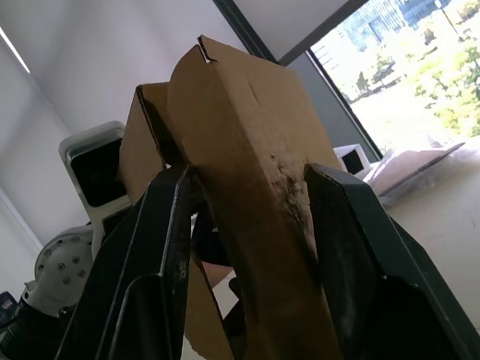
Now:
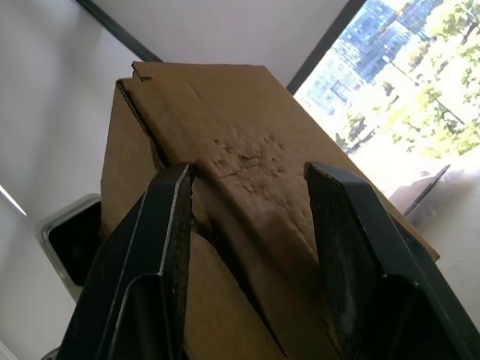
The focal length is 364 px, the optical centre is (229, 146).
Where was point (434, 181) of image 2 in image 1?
[443, 155]
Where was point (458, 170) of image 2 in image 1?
[471, 150]
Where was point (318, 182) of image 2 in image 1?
on the gripper
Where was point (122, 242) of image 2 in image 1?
on the gripper
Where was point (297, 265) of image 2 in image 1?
on the gripper
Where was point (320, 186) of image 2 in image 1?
on the gripper
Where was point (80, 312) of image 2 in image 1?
on the gripper
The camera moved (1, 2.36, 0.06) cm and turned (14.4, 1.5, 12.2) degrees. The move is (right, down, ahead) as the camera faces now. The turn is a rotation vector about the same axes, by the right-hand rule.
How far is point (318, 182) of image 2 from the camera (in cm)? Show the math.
Match in image 1: it moves with the camera, so can't triangulate
Estimated depth ≈ 9.2 cm
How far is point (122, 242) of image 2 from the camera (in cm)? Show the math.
Match in image 1: it moves with the camera, so can't triangulate
Estimated depth ≈ 6.8 cm
